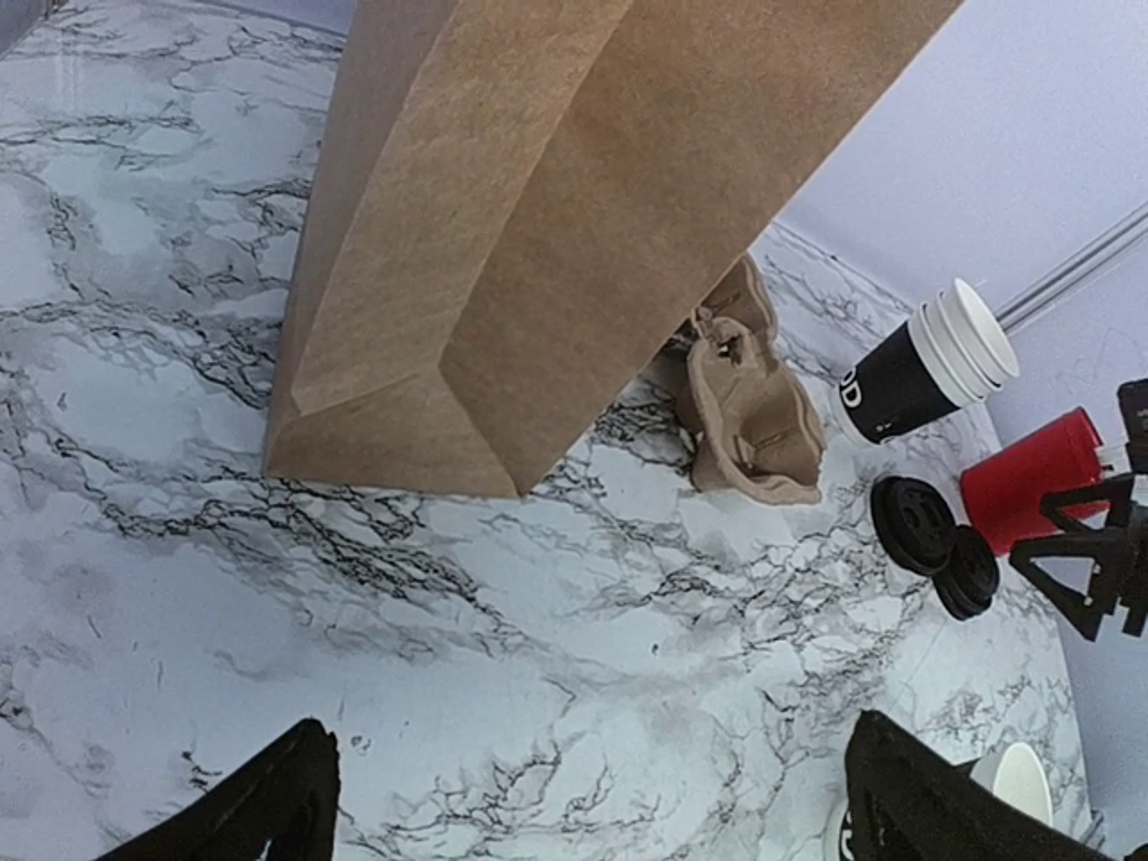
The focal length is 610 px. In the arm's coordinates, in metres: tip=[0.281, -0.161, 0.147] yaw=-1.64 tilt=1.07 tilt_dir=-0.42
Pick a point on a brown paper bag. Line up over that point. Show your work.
Brown paper bag: pixel (547, 171)
Where the gripper would land: (394, 754)
Error right in the image ≈ -0.015 m (measured in the arm's xy plane; from this camera angle, the point appears right of the landing spot)
Error up in the image ≈ 0.142 m
Image right, in the arm's axes = (cos(yaw), sin(yaw)) = (cos(-1.64), sin(-1.64)) = (-0.069, -0.998)
Image up, in the arm's axes = (-sin(yaw), cos(yaw)) = (0.998, -0.069)
Move = error right · image right + error up · image up = -0.015 · (-0.069, -0.998) + 0.142 · (0.998, -0.069) = (0.143, 0.005) m
Goal = tip + move = (0.281, -0.161) + (0.143, 0.005) = (0.424, -0.156) m
Length of the move = √(0.143² + 0.005²) = 0.143 m
Lined up already (within 0.02 m)? 0.143 ≥ 0.02, so no
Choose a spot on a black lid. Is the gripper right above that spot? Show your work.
Black lid: pixel (915, 524)
Where the gripper would land: (394, 754)
Error right in the image ≈ 0.368 m
Error up in the image ≈ 0.157 m
Image right, in the arm's axes = (cos(yaw), sin(yaw)) = (cos(-1.64), sin(-1.64)) = (-0.069, -0.998)
Image up, in the arm's axes = (-sin(yaw), cos(yaw)) = (0.998, -0.069)
Move = error right · image right + error up · image up = 0.368 · (-0.069, -0.998) + 0.157 · (0.998, -0.069) = (0.131, -0.378) m
Goal = tip + move = (0.281, -0.161) + (0.131, -0.378) = (0.412, -0.539) m
Length of the move = √(0.131² + (-0.378)²) = 0.400 m
Lined up (within 0.02 m)? 0.400 ≥ 0.02, so no
